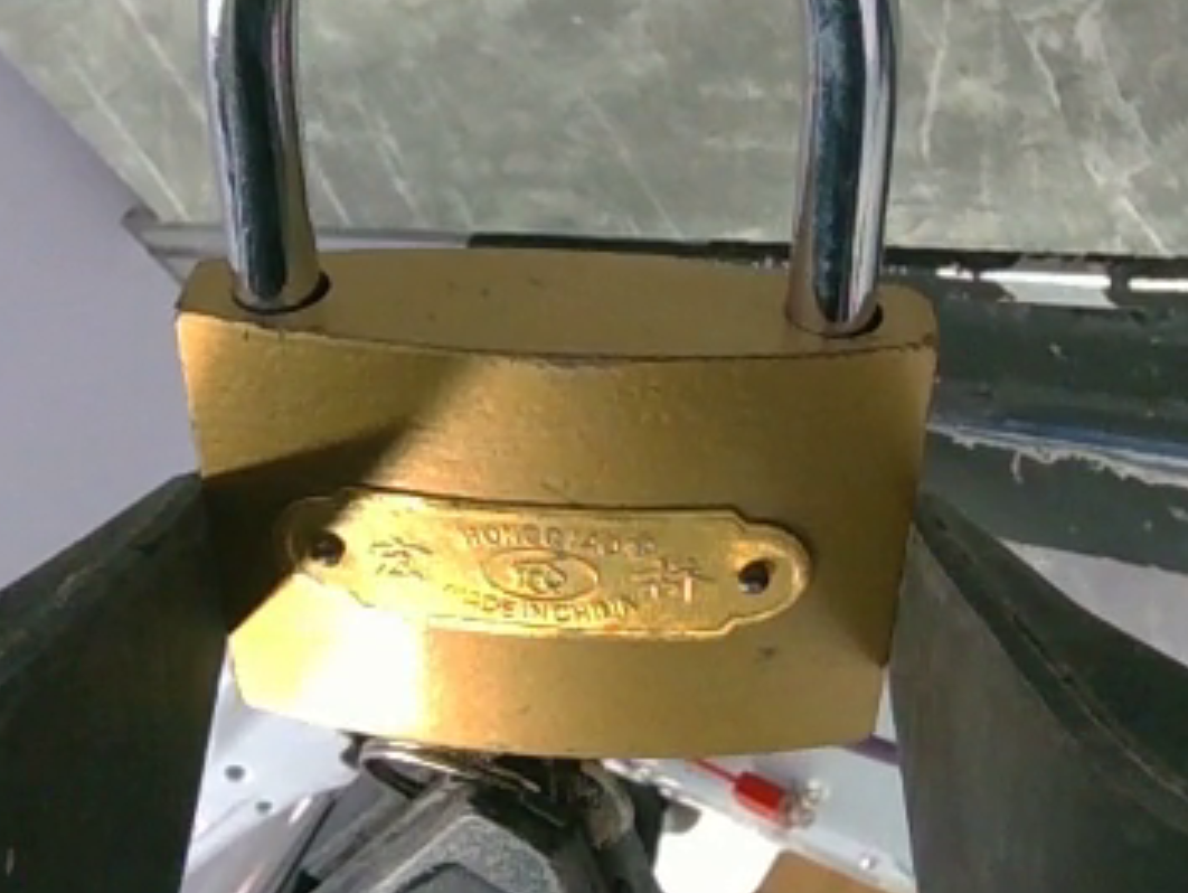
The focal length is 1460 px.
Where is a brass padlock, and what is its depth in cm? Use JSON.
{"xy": [555, 461], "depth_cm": 12.8}
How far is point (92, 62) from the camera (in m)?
0.593
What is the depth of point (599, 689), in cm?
14.0
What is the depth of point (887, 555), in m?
0.135
